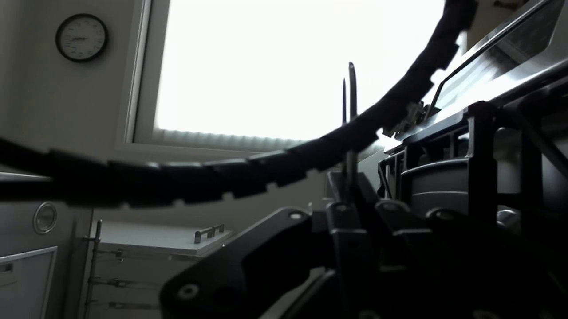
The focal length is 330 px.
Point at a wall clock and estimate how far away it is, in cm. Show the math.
Pixel: (81, 37)
Edge pixels: (56, 38), (108, 38)
Size in pixels = 108 − 56 = 52 px
Real size ≈ 25.2 cm
Distance from the camera = focal length × real size ÷ size in pixels = 330 × 25.2 ÷ 52 = 159.9 cm
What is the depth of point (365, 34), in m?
1.806
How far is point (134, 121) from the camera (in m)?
1.652
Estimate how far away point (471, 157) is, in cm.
35.0
